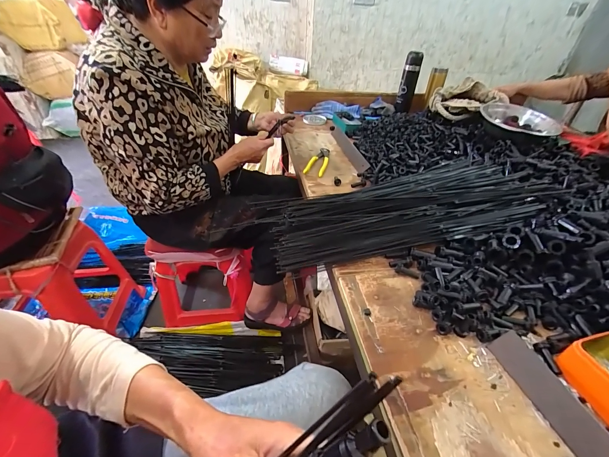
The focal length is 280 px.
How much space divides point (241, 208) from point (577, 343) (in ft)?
2.50

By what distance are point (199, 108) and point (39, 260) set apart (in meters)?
0.65

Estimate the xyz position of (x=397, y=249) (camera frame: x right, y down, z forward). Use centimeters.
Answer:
(16.5, 3.7, 49.3)

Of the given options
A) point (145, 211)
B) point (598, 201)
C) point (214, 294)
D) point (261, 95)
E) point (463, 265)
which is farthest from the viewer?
point (261, 95)

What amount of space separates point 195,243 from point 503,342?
761mm

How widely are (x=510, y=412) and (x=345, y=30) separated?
2762 mm

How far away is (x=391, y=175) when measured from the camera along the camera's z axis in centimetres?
72.3

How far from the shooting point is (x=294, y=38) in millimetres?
2317

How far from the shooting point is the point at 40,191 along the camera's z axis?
0.74 m

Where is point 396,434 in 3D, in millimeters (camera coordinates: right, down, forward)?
(97, 217, 294)

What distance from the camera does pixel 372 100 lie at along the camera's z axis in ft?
3.70

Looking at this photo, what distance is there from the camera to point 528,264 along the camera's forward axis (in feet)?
1.50

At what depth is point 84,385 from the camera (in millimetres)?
302

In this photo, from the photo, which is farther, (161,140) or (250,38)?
(250,38)

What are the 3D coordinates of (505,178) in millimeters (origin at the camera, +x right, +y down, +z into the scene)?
(461, -114, 637)

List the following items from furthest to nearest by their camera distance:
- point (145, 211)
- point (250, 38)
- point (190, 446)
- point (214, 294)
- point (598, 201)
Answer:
point (250, 38) > point (214, 294) > point (145, 211) > point (598, 201) > point (190, 446)

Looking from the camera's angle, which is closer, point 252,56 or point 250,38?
point 252,56

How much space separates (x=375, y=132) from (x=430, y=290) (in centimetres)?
64.5

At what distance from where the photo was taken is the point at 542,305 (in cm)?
41.0

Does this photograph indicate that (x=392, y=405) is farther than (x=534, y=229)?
No

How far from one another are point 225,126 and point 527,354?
822 millimetres

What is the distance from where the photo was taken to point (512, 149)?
0.76 m

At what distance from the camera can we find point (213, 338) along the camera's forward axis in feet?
3.58
